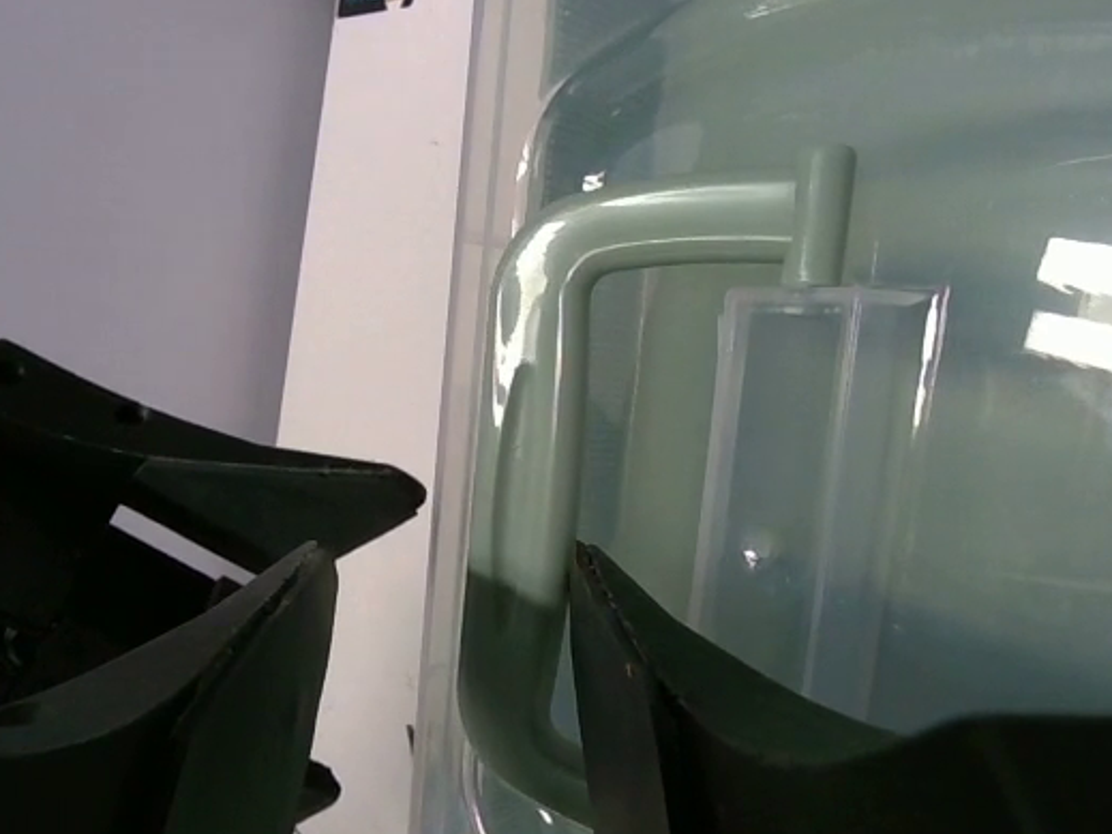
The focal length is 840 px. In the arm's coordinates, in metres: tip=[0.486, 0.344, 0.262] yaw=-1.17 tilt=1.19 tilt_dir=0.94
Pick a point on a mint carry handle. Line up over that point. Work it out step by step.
Mint carry handle: at (528, 479)
Going straight down, the gripper lands at: (487, 559)
Gap right in the image ≈ 0.007 m
Gap up in the image ≈ 0.014 m
Image right, in the arm's axes = (cos(yaw), sin(yaw)) = (cos(-1.17), sin(-1.17)) = (0.390, -0.921)
Image up, in the arm's axes = (-sin(yaw), cos(yaw)) = (0.921, 0.390)
Move = gap right × image right + gap up × image up = 0.007 × (0.390, -0.921) + 0.014 × (0.921, 0.390) = (0.016, -0.001) m
Goal = tip + move = (0.486, 0.344) + (0.016, -0.001) = (0.502, 0.343) m
Distance to move = √(0.016² + (-0.001)²) = 0.016 m
Lined up already (within 0.02 m)? 0.016 < 0.02, so yes
